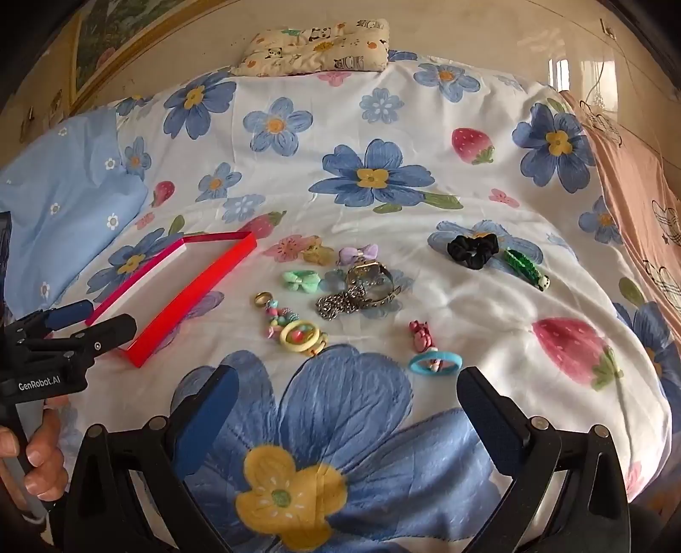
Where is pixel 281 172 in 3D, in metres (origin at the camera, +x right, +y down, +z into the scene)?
(-0.170, -0.316, 0.632)

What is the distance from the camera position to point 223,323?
266mm

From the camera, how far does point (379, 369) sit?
8.46 inches

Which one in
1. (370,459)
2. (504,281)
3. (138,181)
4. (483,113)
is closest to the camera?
(370,459)

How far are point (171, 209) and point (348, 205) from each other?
20.18 inches

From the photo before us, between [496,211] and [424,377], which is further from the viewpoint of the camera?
[496,211]

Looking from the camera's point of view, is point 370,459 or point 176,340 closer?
point 370,459

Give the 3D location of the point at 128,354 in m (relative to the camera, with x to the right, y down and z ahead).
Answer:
(-0.235, 0.068, 0.205)

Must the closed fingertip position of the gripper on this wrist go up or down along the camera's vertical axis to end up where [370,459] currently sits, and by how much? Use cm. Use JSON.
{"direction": "down", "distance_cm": 7.3}

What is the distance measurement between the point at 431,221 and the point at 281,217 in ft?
1.00

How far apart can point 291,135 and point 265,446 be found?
2.228 feet

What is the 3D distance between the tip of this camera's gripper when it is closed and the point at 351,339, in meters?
0.12

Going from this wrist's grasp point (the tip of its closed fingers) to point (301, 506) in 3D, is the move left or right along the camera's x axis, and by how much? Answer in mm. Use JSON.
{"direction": "left", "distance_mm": 29}

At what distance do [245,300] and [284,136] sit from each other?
503mm

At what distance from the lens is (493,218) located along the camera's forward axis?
0.51 meters

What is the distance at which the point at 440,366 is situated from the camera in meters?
0.20

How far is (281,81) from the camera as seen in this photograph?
1.700ft

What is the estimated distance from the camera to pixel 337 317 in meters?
0.28

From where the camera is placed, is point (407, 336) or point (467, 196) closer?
point (407, 336)

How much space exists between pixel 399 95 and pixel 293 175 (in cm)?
36.0

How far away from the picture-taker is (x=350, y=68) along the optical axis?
1.665ft

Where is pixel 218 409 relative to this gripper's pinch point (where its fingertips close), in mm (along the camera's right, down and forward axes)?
(-49, 8, -45)

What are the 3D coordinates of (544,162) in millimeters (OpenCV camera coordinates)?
(531, -346, 487)

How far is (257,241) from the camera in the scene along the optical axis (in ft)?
1.49

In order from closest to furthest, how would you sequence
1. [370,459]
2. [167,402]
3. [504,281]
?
[370,459], [167,402], [504,281]

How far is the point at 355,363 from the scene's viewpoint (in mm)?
219

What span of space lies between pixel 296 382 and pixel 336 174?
0.57 m
